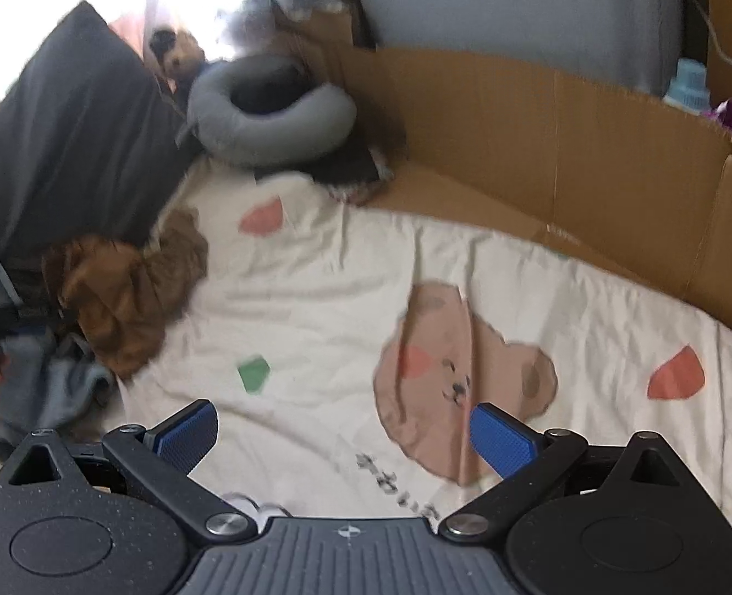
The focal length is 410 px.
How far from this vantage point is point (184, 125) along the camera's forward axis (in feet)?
2.122

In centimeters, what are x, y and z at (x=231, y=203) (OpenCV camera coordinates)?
(-21.7, -15.4, 62.7)

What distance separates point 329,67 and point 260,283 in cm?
44.1

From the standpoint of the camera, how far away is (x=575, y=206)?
473mm

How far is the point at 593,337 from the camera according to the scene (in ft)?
1.253

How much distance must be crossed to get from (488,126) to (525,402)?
1.263 feet

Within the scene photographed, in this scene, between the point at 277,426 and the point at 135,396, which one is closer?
the point at 277,426

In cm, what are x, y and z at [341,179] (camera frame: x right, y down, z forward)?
(-3.9, -18.9, 63.6)

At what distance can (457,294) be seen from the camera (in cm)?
46.5

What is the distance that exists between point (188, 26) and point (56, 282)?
55.4cm

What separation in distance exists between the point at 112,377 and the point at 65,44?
630 mm

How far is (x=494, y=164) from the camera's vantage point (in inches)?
22.32

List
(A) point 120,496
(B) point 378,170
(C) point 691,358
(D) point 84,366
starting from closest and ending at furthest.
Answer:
(A) point 120,496 → (C) point 691,358 → (D) point 84,366 → (B) point 378,170

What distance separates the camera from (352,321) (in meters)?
0.479

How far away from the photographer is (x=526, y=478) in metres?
0.069

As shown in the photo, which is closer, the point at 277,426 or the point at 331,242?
the point at 277,426

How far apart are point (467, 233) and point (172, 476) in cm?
50.2

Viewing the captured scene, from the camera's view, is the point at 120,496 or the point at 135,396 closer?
the point at 120,496

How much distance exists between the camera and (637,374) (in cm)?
33.8

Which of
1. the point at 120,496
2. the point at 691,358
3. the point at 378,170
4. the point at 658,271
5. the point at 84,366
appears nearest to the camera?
the point at 120,496

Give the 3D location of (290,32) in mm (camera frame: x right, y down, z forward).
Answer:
(-140, -502, 647)

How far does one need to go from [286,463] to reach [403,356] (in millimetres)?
168

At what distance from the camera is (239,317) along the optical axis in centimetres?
52.2
